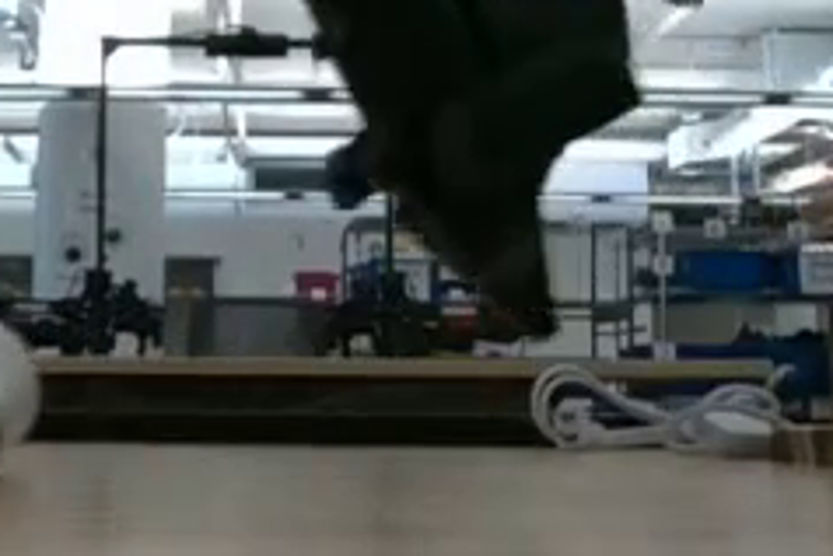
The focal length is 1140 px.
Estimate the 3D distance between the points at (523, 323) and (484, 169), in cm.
11.1
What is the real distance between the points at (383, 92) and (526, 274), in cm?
9.0
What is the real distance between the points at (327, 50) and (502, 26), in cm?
6.6
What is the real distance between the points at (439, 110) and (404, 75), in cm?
4.1
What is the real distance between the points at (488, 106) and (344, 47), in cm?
9.0
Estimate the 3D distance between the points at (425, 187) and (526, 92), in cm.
10.7
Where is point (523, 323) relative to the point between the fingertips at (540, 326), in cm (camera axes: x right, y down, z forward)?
-0.9, -0.2, -0.8
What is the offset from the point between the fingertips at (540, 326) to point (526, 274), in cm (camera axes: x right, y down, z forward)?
-0.9, -2.1, -1.3
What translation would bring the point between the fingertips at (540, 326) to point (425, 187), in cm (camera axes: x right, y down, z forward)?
-4.5, -5.6, 0.2
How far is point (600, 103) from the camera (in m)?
0.356
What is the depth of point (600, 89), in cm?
35.6
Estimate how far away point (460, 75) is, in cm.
41.6
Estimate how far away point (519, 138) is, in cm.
35.1
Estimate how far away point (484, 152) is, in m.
0.351
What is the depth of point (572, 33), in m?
0.429
